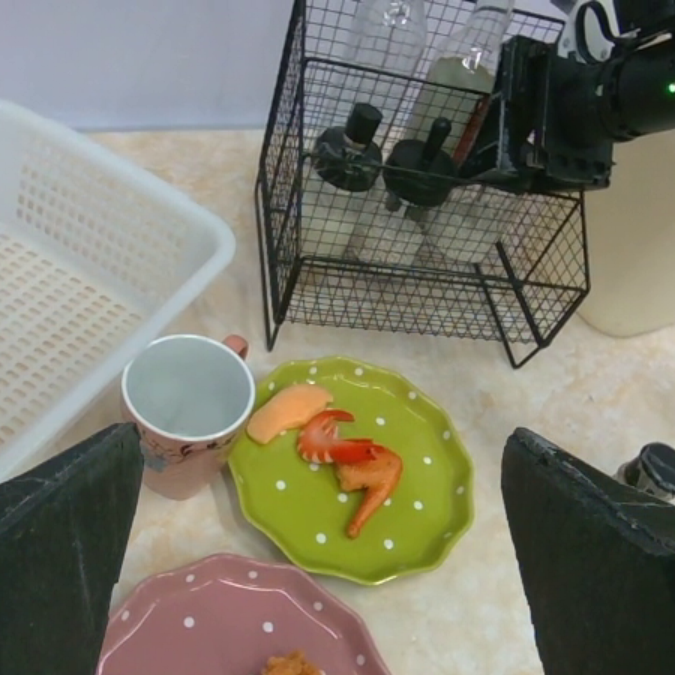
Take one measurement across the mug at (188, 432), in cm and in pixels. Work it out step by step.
True size ≈ 11.3 cm
Edges: (188, 335), (188, 497)
Size in pixels = 497 − 335 = 162 px
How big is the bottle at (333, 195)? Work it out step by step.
True size ≈ 13.4 cm
Edges: (314, 255), (364, 104)
Size in pixels = √((364 − 314)² + (255 − 104)²) = 159 px
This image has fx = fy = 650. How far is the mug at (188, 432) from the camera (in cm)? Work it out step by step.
Depth = focal length × true size / size in pixels = 650 × 11.3 / 162 = 45.3 cm
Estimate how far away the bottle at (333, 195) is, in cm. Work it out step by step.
Depth = focal length × true size / size in pixels = 650 × 13.4 / 159 = 54.8 cm
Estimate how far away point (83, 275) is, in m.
0.56
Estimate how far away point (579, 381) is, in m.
0.64
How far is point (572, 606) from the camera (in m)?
0.11
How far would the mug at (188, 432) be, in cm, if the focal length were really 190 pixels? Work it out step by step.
Depth = focal length × true size / size in pixels = 190 × 11.3 / 162 = 13.3 cm
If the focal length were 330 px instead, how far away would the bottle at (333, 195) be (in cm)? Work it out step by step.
Depth = focal length × true size / size in pixels = 330 × 13.4 / 159 = 27.8 cm
